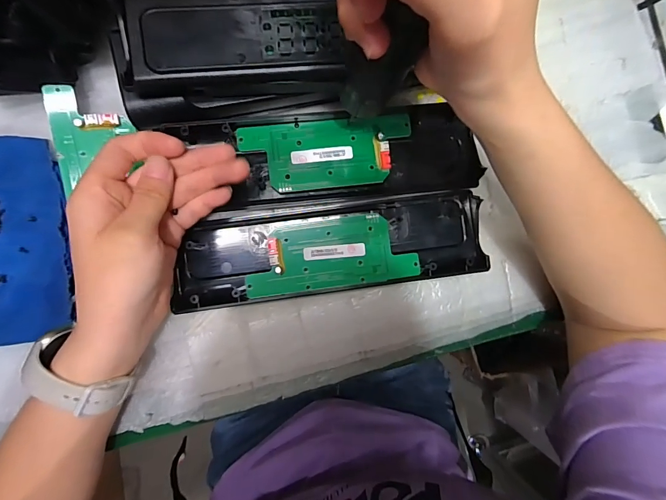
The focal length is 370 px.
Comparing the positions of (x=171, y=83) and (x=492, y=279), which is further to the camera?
(x=492, y=279)

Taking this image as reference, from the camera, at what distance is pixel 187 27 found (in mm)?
228

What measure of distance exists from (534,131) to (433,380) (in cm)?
39.1

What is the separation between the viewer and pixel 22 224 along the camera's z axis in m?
0.278

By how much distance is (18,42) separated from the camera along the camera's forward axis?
0.247m

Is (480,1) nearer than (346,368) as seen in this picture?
Yes

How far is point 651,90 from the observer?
0.331 meters

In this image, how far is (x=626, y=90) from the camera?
0.322 metres

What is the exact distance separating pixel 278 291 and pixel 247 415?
0.246 m

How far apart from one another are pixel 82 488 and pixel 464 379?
3.449 ft

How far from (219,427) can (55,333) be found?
28.8 cm

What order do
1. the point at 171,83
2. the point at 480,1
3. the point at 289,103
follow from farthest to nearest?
1. the point at 289,103
2. the point at 171,83
3. the point at 480,1

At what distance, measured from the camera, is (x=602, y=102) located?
0.326m

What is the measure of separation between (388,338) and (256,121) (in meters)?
0.207

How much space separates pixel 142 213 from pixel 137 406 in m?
0.170

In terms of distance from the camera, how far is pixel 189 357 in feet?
0.954

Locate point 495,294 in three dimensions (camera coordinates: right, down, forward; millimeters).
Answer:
(141, 38, 317)

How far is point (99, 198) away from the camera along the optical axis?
0.208 metres

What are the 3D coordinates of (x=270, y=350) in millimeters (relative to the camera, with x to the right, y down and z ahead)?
(-51, 82, 299)

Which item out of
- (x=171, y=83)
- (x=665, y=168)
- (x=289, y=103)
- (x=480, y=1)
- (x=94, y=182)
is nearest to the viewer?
(x=480, y=1)

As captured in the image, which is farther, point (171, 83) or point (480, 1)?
point (171, 83)

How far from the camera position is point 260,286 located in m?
0.288

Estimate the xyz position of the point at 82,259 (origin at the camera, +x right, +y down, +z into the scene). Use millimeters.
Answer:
(-142, 5, 208)
